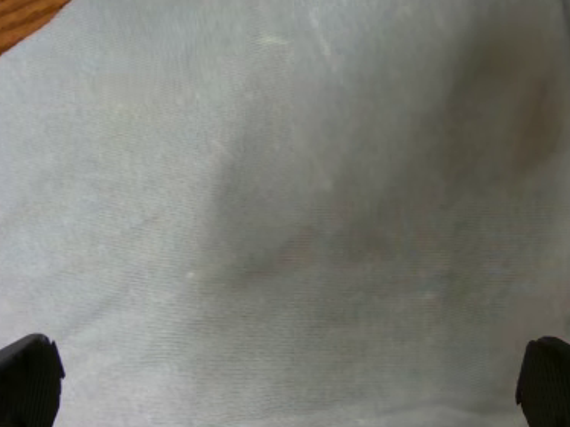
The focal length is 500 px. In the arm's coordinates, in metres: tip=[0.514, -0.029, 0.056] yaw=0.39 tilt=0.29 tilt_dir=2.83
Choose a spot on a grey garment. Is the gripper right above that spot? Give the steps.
Grey garment: at (322, 170)
Where the gripper would land: (333, 251)
Offset right in the picture ~ -0.004 m
Offset up in the picture ~ 0.025 m
Picture right, in the arm's axes = (cos(yaw), sin(yaw)) = (cos(0.39), sin(0.39)) = (0.925, 0.380)
Picture up, in the arm's axes = (-sin(yaw), cos(yaw)) = (-0.380, 0.925)
Move = offset right * picture right + offset up * picture up = -0.004 * (0.925, 0.380) + 0.025 * (-0.380, 0.925) = (-0.013, 0.022) m
New position = tip + move = (0.514, -0.029) + (-0.013, 0.022) = (0.501, -0.007) m
Length of the move = sqrt((-0.013)**2 + 0.022**2) = 0.026 m
Lined up (within 0.02 m)? 0.026 >= 0.02, so no
